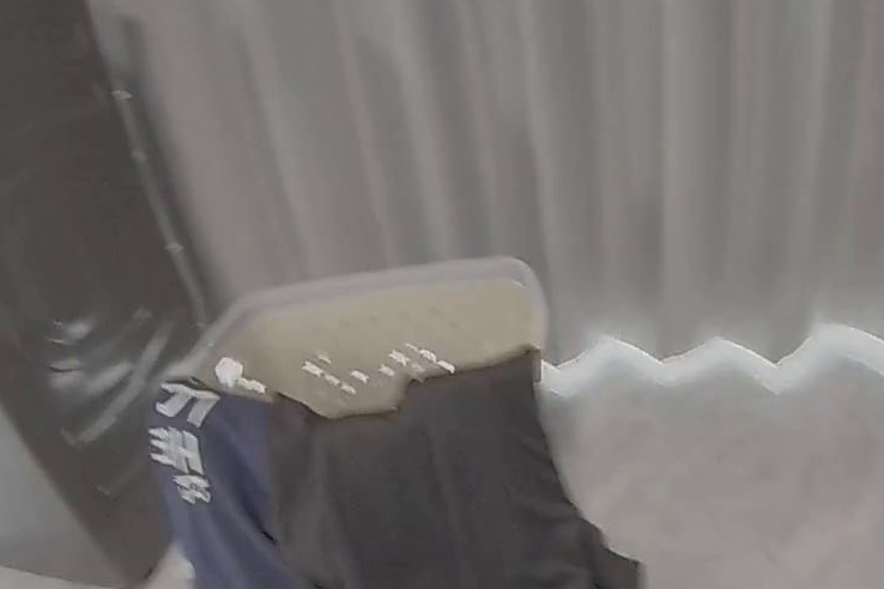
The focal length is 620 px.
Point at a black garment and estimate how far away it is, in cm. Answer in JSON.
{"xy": [422, 505], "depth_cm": 57.6}
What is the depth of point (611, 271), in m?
1.048
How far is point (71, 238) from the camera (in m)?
0.692
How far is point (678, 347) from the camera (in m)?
1.092
